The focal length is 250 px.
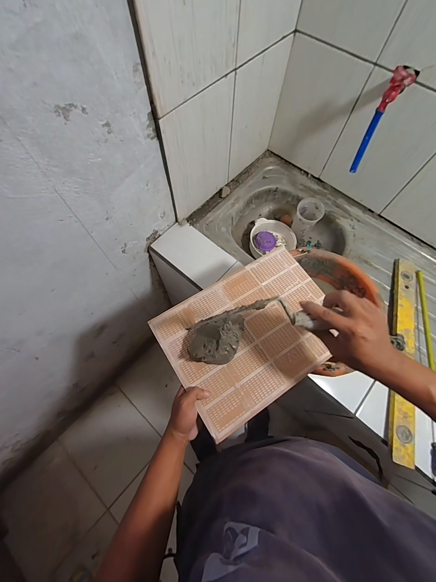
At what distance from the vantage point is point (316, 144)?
0.881 m

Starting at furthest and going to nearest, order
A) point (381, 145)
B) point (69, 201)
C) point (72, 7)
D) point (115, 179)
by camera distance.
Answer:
point (381, 145), point (115, 179), point (69, 201), point (72, 7)

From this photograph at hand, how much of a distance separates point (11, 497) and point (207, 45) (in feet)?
5.783

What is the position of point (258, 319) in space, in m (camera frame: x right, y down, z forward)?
(0.081, 0.058, 0.510)

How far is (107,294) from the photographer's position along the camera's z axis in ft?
2.776

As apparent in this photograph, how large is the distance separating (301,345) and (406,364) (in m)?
0.178

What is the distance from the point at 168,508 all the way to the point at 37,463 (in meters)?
1.211

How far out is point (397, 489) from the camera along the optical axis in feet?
2.898

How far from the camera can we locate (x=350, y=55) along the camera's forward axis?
0.655 m

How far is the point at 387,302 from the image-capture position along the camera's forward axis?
2.607ft

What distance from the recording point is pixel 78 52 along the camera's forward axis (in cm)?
37.6

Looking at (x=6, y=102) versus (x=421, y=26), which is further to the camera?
(x=421, y=26)

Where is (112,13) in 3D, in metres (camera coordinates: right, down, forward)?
(-0.158, -0.417, 0.378)

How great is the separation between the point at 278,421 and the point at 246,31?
1420mm

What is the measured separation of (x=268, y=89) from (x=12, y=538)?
1.987 meters

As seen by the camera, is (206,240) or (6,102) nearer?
(6,102)

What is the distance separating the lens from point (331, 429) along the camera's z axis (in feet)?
3.105

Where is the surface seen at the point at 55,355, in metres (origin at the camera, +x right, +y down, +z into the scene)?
(-0.546, 0.218, 0.845)

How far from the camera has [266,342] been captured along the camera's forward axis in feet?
1.607

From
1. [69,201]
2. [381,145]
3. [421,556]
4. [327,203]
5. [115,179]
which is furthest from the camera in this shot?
[327,203]

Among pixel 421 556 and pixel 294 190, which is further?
pixel 294 190

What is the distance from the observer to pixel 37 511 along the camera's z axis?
1.124 meters

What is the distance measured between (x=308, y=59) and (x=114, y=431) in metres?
1.658
